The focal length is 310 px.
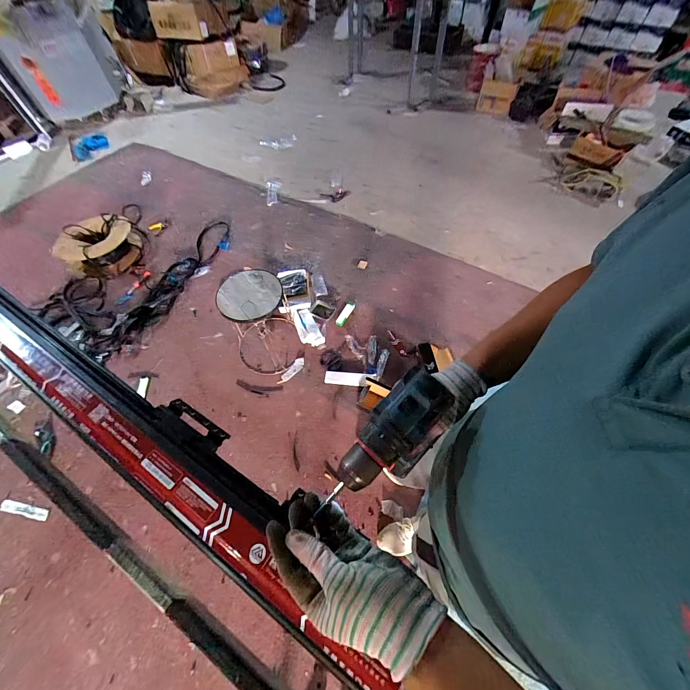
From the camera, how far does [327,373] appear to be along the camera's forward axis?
64.54 inches

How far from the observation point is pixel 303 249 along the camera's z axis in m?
2.33

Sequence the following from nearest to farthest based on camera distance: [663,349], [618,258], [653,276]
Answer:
[663,349]
[653,276]
[618,258]

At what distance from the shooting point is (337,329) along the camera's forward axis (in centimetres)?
183.0

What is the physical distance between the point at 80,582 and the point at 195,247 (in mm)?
2030

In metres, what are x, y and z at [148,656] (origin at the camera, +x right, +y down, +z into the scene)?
(-0.695, 1.099, 1.079)

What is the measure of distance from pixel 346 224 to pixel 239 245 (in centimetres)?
87.5

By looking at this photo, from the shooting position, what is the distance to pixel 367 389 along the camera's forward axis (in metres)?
1.54

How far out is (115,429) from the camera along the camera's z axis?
0.51 metres

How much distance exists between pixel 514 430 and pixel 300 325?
5.340 feet

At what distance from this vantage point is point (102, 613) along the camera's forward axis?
3.749 feet

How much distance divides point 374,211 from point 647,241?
8.615 feet

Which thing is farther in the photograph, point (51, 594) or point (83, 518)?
point (51, 594)

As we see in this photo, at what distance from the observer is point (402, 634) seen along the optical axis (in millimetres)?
237

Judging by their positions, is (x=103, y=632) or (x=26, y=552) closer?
(x=103, y=632)

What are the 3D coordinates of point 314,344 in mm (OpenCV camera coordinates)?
(-176, -4, 1774)

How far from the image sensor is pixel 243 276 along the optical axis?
4.840 feet

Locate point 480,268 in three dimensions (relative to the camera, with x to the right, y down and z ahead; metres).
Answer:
(0.986, -0.556, 2.222)

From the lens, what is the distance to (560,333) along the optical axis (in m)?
0.25

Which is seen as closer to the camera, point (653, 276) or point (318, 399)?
point (653, 276)

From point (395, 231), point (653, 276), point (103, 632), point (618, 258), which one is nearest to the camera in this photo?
point (653, 276)

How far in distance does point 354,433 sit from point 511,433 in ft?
4.25
